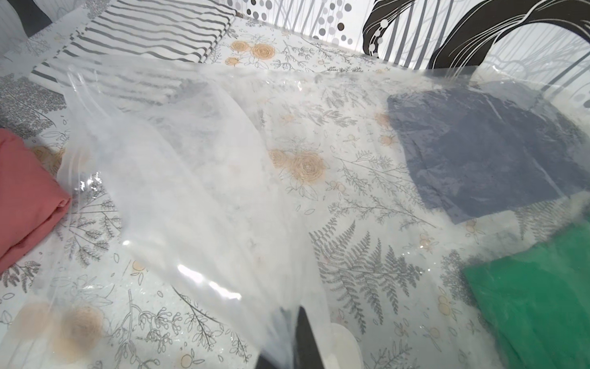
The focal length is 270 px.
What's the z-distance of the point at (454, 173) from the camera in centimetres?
Approximately 35.1 cm.
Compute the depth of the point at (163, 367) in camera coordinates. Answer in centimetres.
Approximately 22.6 cm.
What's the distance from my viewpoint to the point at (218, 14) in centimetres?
About 45.8 cm from the camera.
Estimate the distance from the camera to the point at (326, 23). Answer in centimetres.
Estimated at 47.0 cm.
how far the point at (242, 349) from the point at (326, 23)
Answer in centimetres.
~47.3 cm
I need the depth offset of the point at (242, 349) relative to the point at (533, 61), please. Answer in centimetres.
My estimate is -17.0 cm.
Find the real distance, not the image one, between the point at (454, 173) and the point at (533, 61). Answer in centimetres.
Best guess: 23.1 cm.
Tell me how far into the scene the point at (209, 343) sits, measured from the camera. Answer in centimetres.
Close to 23.7 cm.
